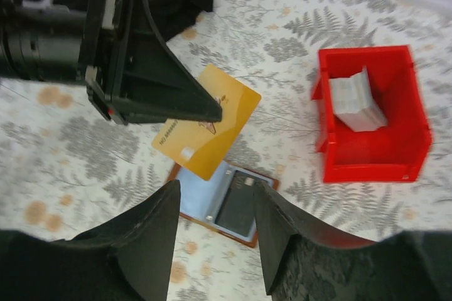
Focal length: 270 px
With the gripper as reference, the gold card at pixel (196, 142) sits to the left.
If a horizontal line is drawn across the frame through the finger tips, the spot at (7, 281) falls below it.
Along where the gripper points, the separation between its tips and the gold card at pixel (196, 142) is 2.4 inches.
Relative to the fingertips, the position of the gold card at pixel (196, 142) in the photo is higher.
